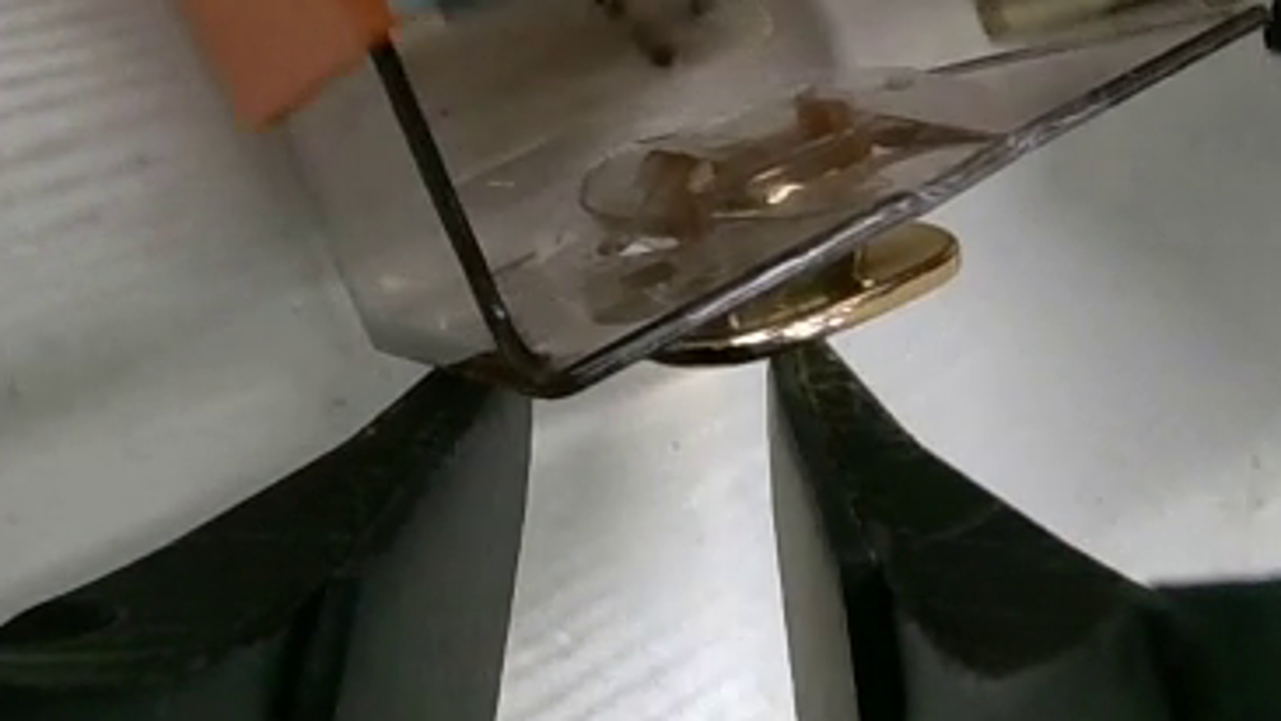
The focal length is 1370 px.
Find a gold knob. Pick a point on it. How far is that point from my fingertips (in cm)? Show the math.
Where the fingertips would meet: at (638, 358), depth ≈ 14.9 cm
Gold knob: at (827, 292), depth ≈ 13.6 cm
Forward = object depth − fingertip depth = 13.6 − 14.9 = -1.3 cm
Right of the fingertips ≈ 1.9 cm
Down from the fingertips ≈ -0.8 cm
Distance = √(forward² + right² + down²) = √((-1.3)² + 1.9² + (-0.8)²) = 2.4 cm
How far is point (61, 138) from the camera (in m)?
0.151
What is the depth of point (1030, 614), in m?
0.073
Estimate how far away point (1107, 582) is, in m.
0.079
